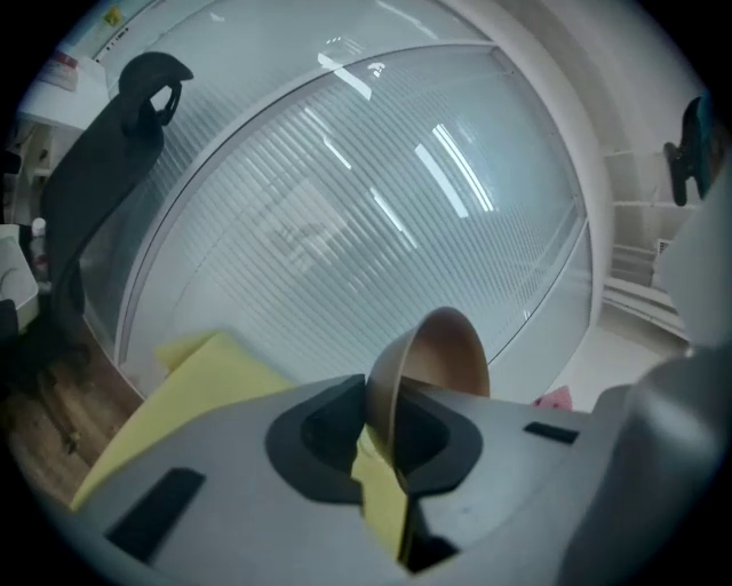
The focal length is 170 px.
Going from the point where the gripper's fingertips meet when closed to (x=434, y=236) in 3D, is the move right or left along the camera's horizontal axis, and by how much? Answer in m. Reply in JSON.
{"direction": "right", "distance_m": 0.165}

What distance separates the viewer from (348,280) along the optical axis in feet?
1.363

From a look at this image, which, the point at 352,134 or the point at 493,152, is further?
the point at 493,152

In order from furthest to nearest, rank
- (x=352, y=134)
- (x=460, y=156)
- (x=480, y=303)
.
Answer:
(x=480, y=303), (x=460, y=156), (x=352, y=134)

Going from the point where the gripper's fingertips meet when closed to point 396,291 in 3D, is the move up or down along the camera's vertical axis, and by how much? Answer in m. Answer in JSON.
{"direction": "up", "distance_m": 0.053}

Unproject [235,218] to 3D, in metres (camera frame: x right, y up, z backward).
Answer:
(-0.311, 0.172, -0.331)

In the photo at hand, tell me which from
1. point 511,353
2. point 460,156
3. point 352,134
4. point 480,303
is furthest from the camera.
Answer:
point 511,353

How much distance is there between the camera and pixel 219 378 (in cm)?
26.3

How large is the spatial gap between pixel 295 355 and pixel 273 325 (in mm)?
103

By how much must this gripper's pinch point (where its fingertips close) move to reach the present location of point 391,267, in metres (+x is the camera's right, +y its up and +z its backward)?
(0.053, 0.113, -0.314)

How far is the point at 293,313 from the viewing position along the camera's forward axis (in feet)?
1.355

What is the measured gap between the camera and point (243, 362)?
34.9 centimetres

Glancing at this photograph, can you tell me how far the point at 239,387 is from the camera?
290 mm

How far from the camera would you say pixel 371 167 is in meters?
0.352

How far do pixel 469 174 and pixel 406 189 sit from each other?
212mm

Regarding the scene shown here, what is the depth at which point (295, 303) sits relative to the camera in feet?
1.339

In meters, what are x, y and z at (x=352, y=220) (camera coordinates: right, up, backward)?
(-0.033, 0.163, -0.380)

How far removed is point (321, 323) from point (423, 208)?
0.390m

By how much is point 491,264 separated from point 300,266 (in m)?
0.559

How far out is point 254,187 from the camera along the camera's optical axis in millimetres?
322

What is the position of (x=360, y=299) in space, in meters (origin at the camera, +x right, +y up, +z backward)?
(-0.016, -0.021, -0.433)

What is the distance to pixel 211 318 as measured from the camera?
0.374 metres

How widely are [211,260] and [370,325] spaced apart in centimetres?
44.8

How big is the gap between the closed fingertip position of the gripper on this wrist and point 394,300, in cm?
34.6

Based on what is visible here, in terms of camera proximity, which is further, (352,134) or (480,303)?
(480,303)

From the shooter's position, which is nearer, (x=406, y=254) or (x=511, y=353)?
(x=406, y=254)

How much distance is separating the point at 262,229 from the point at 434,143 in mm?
484
